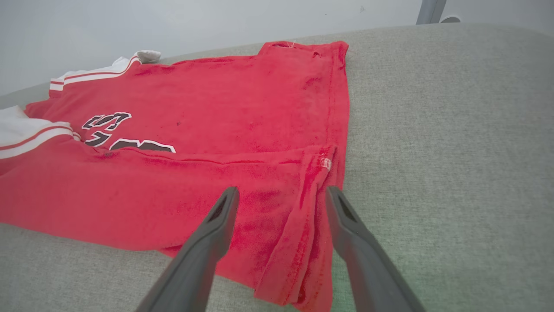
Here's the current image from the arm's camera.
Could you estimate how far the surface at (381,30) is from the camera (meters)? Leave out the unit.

0.266

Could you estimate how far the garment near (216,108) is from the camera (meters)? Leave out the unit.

0.211

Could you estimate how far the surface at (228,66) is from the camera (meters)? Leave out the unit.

0.250

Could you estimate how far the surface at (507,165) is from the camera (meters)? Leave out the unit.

0.142

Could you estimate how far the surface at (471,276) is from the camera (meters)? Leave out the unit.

0.114

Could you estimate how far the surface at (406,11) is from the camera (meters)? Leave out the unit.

0.392

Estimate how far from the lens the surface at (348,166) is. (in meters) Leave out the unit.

0.161

